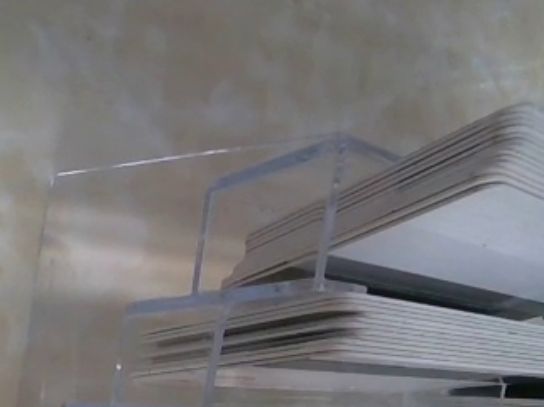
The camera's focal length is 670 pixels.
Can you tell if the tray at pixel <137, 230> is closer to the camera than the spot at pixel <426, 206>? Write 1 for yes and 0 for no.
0
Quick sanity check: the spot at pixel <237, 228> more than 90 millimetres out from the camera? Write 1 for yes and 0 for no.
1
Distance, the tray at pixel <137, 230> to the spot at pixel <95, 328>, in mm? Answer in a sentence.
The tray at pixel <137, 230> and the spot at pixel <95, 328> are 30 millimetres apart.
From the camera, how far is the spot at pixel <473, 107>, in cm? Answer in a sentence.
The range from the camera to the spot at pixel <473, 107> is 31.1 centimetres.
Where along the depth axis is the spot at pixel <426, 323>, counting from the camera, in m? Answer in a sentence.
From the lens, the spot at pixel <426, 323> is about 0.112 metres away.
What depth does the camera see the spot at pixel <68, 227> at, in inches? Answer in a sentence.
The spot at pixel <68, 227> lies at roughly 6.8 inches from the camera.
